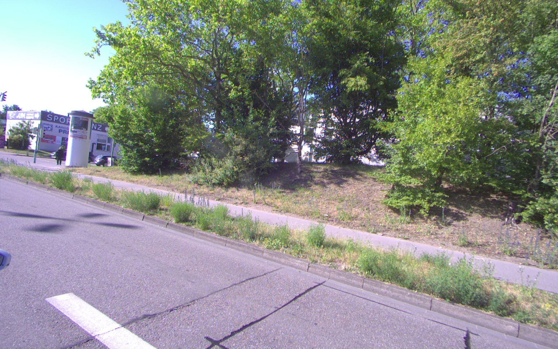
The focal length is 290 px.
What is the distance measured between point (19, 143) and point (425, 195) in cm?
5499

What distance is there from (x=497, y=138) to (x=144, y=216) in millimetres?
10223

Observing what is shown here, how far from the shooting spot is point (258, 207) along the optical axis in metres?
11.2

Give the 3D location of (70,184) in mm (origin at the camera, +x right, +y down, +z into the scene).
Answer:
(-7660, 75, 10484)

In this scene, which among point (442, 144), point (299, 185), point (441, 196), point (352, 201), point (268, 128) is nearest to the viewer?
point (442, 144)

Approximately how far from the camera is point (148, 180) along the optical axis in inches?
618

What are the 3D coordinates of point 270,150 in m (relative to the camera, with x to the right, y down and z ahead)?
(-0.49, -1.58, 14.97)

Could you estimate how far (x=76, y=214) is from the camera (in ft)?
24.8

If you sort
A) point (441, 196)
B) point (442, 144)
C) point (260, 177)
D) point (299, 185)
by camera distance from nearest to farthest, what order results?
point (442, 144) < point (441, 196) < point (299, 185) < point (260, 177)

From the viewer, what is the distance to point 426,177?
10.8m

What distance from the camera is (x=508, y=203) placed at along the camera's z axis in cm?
980

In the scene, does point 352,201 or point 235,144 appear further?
point 235,144

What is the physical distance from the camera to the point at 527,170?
9696mm

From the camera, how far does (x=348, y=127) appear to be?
51.3ft

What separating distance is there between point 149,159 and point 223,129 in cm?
465

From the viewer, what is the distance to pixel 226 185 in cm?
1391

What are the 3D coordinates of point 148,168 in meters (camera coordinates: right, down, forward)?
(-7.89, -0.78, 17.20)

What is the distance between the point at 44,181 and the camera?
11.8 metres

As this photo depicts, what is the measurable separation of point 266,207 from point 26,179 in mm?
10599

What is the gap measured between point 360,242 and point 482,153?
19.2 ft

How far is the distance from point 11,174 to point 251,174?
11393 millimetres

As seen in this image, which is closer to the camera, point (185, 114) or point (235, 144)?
point (235, 144)
